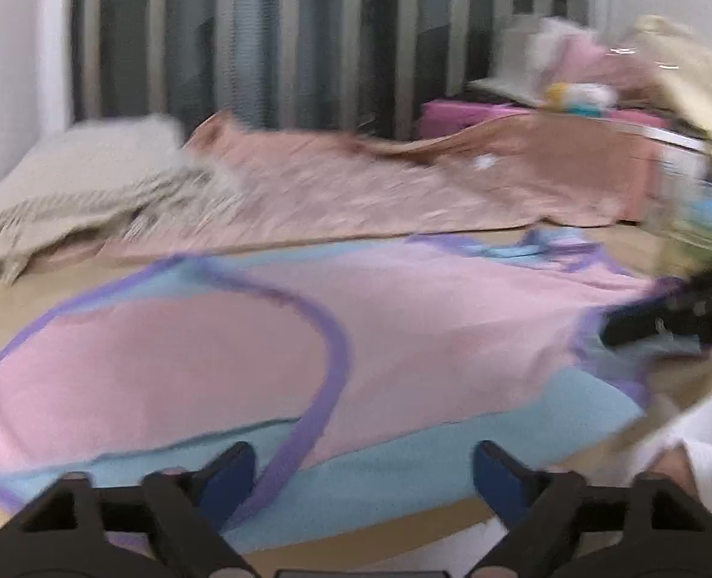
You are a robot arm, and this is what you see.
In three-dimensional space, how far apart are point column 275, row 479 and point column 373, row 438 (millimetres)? ~48 mm
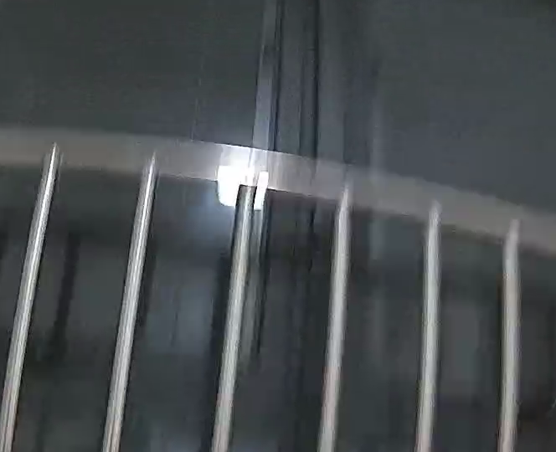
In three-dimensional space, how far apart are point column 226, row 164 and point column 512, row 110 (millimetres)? ~612 mm
